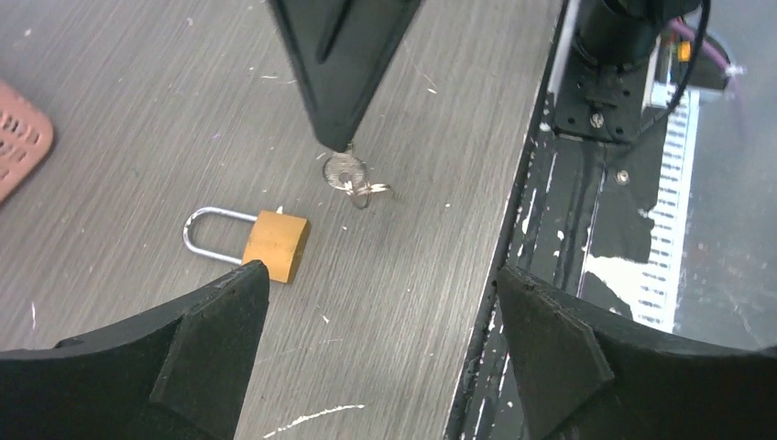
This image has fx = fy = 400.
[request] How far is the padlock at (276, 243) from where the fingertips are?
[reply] 20.4 centimetres
